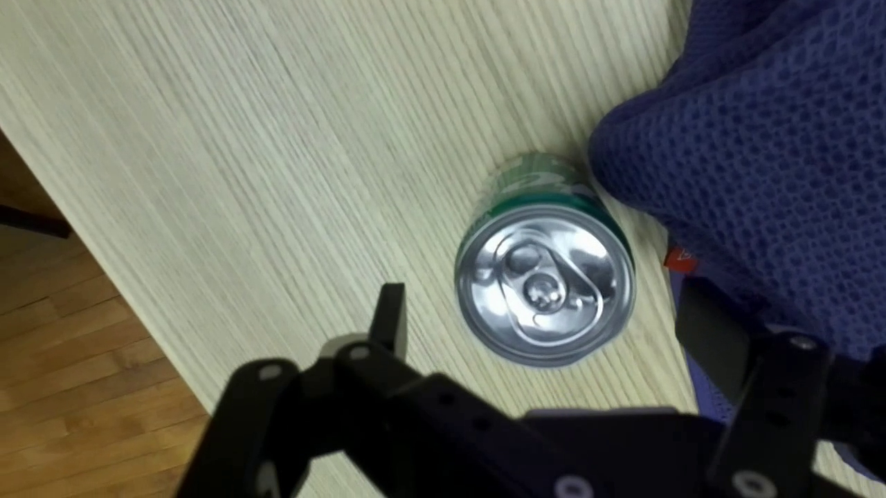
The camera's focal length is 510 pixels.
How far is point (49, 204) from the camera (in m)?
1.120
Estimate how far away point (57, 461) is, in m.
1.361
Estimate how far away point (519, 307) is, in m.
0.156
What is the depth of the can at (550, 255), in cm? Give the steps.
Actual size ≈ 5.4 cm
Edge pixels: (462, 313), (611, 216)
Apparent size = √((611 - 462)² + (313 - 216)²) = 178 px
Depth = focal length × actual size / apparent size = 510 × 5.4 / 178 = 15.5 cm
